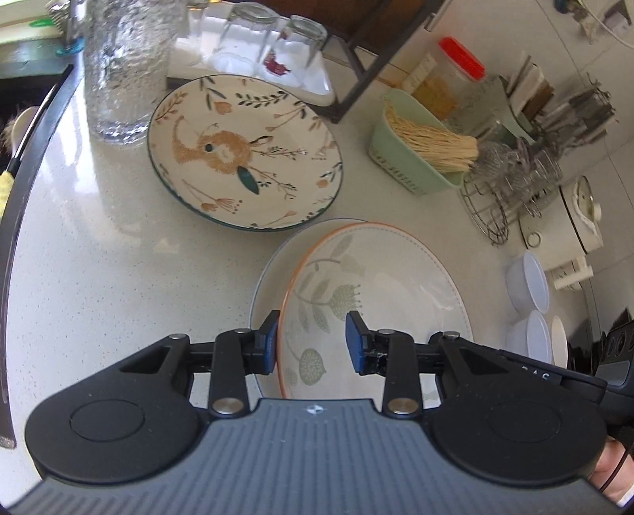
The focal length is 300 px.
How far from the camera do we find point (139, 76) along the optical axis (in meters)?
0.161

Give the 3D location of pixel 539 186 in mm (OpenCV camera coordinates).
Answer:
(484, -135, 503)

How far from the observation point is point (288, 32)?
0.269 meters

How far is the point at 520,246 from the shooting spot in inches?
20.58

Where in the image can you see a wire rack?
(510, 186)

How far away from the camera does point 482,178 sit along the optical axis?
0.434 metres

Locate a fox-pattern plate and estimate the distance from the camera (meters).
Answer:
(242, 150), 0.259 meters

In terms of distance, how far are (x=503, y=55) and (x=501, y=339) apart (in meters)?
0.510

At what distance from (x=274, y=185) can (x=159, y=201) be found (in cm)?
10.1

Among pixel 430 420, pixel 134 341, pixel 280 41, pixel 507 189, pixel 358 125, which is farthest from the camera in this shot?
pixel 507 189

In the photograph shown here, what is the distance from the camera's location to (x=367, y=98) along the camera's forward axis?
1.393ft

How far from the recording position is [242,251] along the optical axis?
23.0 cm

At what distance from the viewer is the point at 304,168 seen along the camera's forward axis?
0.287 m

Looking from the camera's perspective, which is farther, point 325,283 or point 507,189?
point 507,189

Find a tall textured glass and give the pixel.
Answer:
(123,67)

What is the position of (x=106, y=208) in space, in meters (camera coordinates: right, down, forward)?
(-0.160, -0.031, 0.186)

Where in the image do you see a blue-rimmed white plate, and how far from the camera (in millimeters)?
(263, 285), 188 millimeters

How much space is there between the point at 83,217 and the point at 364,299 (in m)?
0.223

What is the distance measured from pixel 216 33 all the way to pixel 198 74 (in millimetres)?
61

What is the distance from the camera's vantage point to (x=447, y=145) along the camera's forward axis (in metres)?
0.336

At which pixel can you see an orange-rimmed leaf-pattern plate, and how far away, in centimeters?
(380, 292), 21.7 centimeters

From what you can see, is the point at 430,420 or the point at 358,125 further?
the point at 358,125
